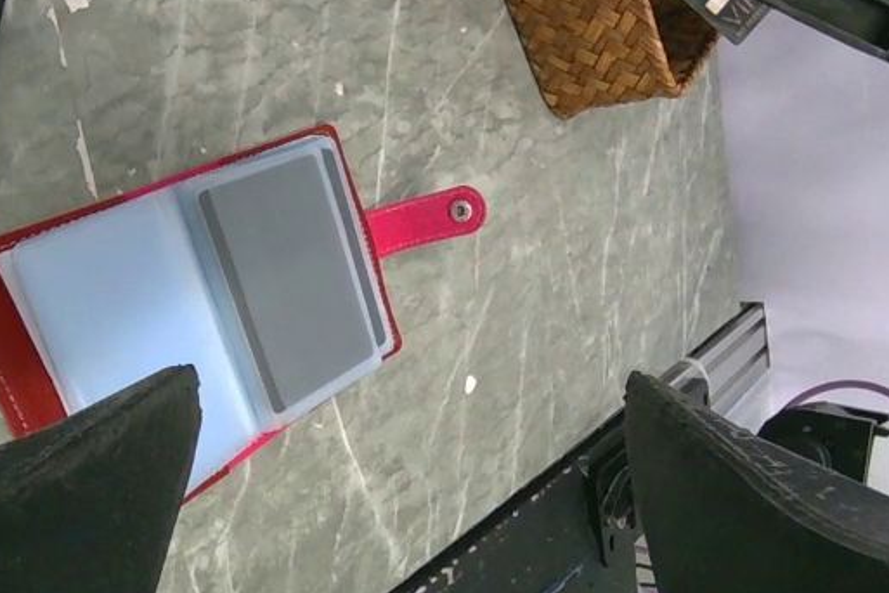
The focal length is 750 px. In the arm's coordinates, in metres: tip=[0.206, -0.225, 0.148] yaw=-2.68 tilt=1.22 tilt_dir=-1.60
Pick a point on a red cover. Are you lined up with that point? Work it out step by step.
Red cover: pixel (439, 215)
Where the gripper would land if it went straight down: (81, 374)
Error right in the picture ≈ 0.141 m
Error up in the picture ≈ 0.070 m
Picture right, in the arm's axes = (cos(yaw), sin(yaw)) = (cos(-2.68), sin(-2.68)) = (-0.895, -0.445)
Picture up, in the arm's axes = (-sin(yaw), cos(yaw)) = (0.445, -0.895)
Move = error right × picture right + error up × picture up = 0.141 × (-0.895, -0.445) + 0.070 × (0.445, -0.895) = (-0.095, -0.125) m
Goal = tip + move = (0.206, -0.225) + (-0.095, -0.125) = (0.111, -0.350) m
Distance to move = √((-0.095)² + (-0.125)²) = 0.157 m
Lined up (within 0.02 m)? 0.157 ≥ 0.02, so no
